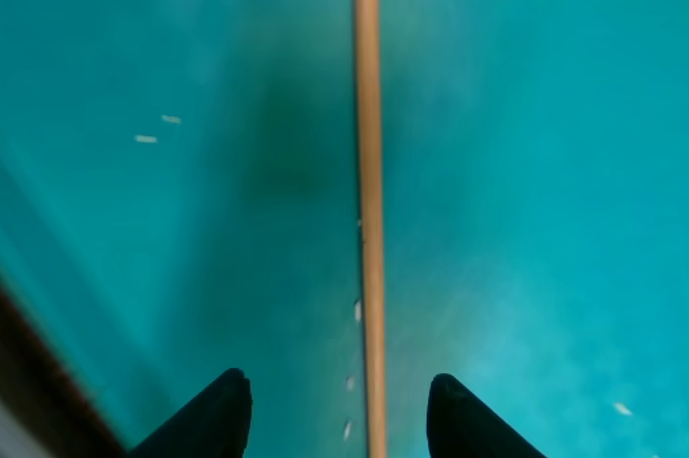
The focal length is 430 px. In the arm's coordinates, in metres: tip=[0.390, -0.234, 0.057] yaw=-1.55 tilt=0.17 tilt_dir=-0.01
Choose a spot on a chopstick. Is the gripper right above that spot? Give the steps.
Chopstick: pixel (367, 238)
Going straight down, the gripper lands at: (337, 297)
Offset right in the image ≈ 0.009 m
Offset up in the image ≈ 0.020 m
Image right, in the arm's axes = (cos(yaw), sin(yaw)) = (cos(-1.55), sin(-1.55)) = (0.021, -1.000)
Image up, in the arm's axes = (-sin(yaw), cos(yaw)) = (1.000, 0.021)
Move = offset right × image right + offset up × image up = 0.009 × (0.021, -1.000) + 0.020 × (1.000, 0.021) = (0.020, -0.009) m
Target = tip + move = (0.390, -0.234) + (0.020, -0.009) = (0.410, -0.243) m
Distance to move = √(0.020² + (-0.009)²) = 0.022 m
Lined up (within 0.02 m)? 0.022 ≥ 0.02, so no
